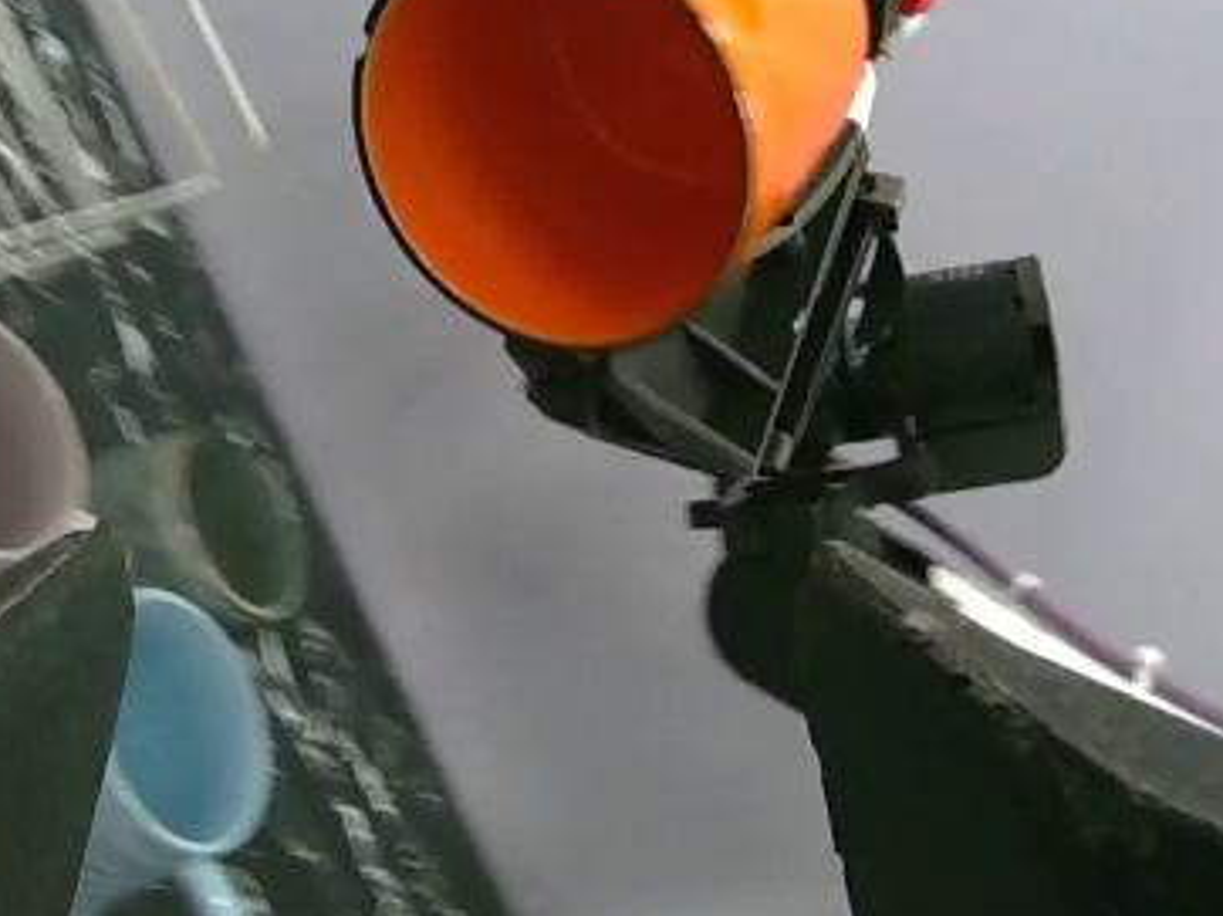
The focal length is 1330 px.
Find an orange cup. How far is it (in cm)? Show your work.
Location: (606, 82)
Opposite edges: (377, 193), (866, 17)
Apparent size = sqrt((866 - 377)**2 + (193 - 17)**2) = 520 px
Actual size ~ 11.5 cm
Depth = focal length * actual size / apparent size = 1330 * 11.5 / 520 = 29.4 cm
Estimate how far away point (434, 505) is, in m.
0.797
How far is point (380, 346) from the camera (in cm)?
79.7
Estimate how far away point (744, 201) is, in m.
0.251
